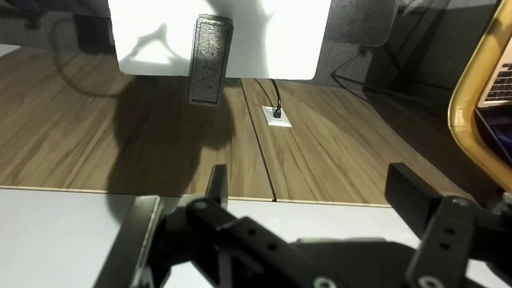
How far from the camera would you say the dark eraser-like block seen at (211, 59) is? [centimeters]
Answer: 42.0 cm
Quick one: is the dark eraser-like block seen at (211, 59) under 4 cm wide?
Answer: nope
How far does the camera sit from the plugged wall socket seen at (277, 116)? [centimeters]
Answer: 101.3 cm
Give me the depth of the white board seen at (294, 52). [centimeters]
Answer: 44.9 cm
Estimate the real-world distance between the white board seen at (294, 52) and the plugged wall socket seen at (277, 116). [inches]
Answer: 22.3 in
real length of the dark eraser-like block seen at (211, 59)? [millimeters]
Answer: 126 mm
